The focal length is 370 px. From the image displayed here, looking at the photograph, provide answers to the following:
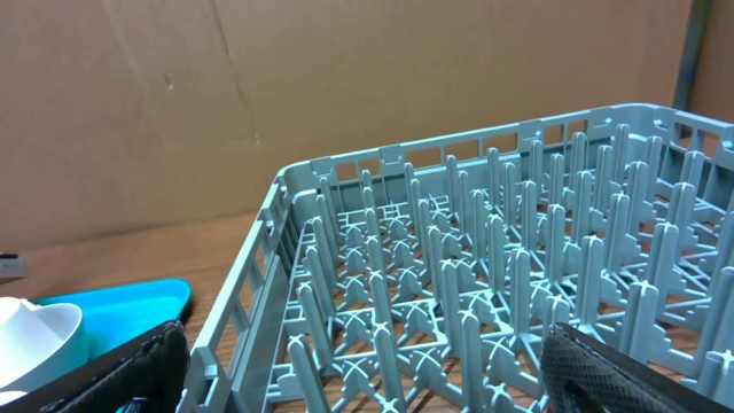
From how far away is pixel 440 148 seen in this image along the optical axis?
498 mm

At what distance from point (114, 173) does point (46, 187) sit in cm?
12.4

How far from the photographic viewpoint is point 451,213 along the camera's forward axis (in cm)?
48.4

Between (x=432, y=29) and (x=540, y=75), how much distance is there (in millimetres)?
177

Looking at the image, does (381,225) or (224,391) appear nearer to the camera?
(224,391)

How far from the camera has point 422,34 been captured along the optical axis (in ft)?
1.725

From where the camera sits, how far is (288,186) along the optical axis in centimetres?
49.3

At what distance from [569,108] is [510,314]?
417mm

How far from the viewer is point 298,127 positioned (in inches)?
22.93

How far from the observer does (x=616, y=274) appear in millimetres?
337

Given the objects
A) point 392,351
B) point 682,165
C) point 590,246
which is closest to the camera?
point 392,351

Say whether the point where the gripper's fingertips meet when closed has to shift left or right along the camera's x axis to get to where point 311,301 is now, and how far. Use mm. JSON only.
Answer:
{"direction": "left", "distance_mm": 38}

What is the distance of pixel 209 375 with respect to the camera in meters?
0.217

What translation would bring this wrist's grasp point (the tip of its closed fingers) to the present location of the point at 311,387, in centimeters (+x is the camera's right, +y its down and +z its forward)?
(-3.1, 7.5, 12.9)

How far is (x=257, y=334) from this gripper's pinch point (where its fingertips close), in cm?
22.3

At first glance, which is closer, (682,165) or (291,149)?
(682,165)

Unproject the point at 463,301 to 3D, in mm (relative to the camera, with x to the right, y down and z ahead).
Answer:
(92, 88, 341)

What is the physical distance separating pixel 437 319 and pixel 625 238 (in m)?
0.198

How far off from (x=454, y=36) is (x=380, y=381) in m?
0.464

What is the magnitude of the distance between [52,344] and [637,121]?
0.705 m

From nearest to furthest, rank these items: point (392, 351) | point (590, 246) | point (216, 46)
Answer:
1. point (392, 351)
2. point (590, 246)
3. point (216, 46)

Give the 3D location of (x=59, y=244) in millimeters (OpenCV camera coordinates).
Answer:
(-551, 72, 665)

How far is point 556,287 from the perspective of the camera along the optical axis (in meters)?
0.333

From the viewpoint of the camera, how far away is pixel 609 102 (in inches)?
22.36

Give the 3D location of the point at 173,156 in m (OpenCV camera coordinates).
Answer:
(-0.307, -0.078, 0.599)

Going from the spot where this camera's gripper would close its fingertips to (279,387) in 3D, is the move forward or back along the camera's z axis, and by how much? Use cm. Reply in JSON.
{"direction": "forward", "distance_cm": 18.4}
